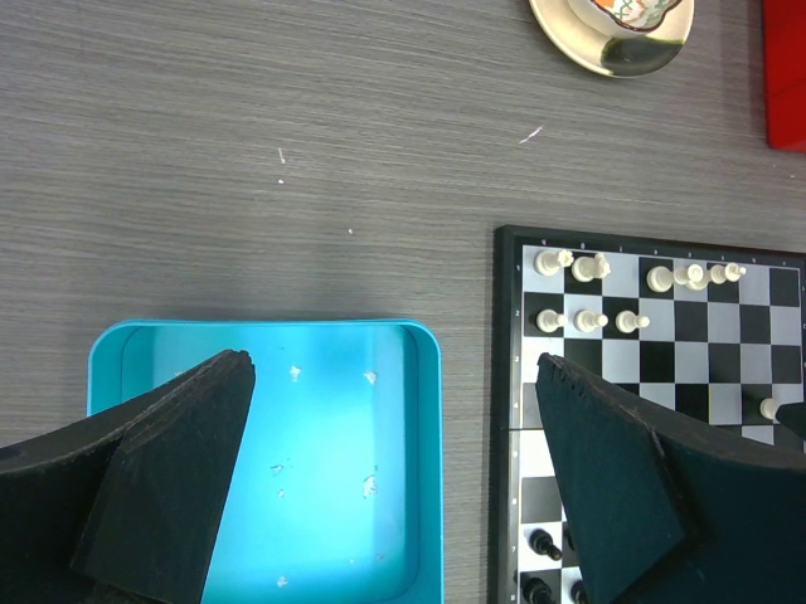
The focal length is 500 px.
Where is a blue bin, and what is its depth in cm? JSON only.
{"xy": [331, 519], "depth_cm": 32.0}
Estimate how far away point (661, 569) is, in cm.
8.0
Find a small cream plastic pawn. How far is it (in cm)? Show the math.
Location: (586, 320)
Edge pixels: (574, 320), (607, 320)
Span in the image = 607 - 574 = 33 px
Physical span ≈ 2.5 cm
Depth = focal length * physical span / span in the image = 500 * 2.5 / 33 = 37.9 cm
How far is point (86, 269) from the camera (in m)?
0.294
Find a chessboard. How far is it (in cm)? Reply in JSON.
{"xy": [718, 351], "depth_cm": 38.1}
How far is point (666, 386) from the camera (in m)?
0.368
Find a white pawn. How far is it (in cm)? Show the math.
Location: (549, 261)
Edge pixels: (535, 262), (572, 262)
Span in the image = 572 - 535 = 37 px
Physical span ≈ 2.7 cm
Depth = focal length * physical span / span in the image = 500 * 2.7 / 37 = 36.5 cm
